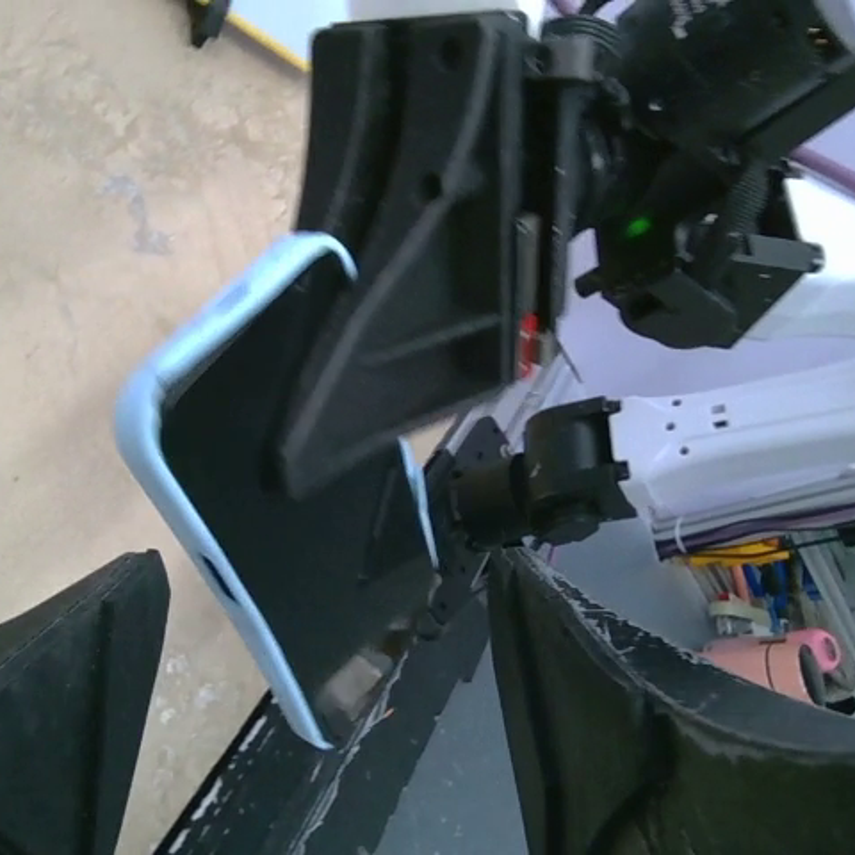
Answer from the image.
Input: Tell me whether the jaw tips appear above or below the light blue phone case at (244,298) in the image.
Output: below
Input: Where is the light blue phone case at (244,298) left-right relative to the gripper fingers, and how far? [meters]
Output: left 0.019
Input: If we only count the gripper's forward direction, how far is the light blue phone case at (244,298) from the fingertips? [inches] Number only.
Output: 2.1
